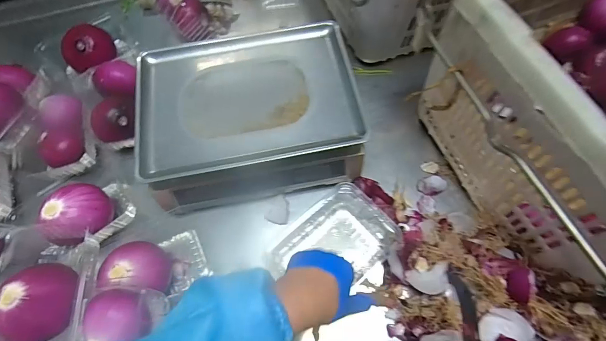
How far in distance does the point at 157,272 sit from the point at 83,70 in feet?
1.405

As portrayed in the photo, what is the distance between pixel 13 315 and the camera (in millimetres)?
394

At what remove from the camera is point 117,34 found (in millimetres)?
708

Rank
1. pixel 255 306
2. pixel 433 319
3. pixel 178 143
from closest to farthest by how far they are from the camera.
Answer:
pixel 255 306 < pixel 433 319 < pixel 178 143

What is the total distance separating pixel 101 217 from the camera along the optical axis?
534mm

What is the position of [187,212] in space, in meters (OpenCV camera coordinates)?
(-0.184, 0.067, 0.540)

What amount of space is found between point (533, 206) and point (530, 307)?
121 millimetres

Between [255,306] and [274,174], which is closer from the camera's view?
[255,306]

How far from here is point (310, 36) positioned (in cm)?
56.4

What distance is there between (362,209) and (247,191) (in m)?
0.193

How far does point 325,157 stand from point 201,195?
0.213 metres

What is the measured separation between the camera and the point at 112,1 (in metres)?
0.762

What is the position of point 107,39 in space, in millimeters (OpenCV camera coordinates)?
(-381, -255, 656)

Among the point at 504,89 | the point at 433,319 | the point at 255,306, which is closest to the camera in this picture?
the point at 255,306

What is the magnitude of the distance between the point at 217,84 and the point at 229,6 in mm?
308

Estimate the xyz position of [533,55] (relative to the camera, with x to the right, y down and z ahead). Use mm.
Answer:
(215, -108, 315)

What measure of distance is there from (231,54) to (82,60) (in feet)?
0.999

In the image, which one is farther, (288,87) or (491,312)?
(288,87)

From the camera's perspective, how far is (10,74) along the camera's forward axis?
0.627 m

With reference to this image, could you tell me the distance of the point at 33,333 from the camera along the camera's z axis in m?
0.415

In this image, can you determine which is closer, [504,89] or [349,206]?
[504,89]

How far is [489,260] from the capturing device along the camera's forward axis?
0.451m

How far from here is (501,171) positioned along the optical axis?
1.461 feet
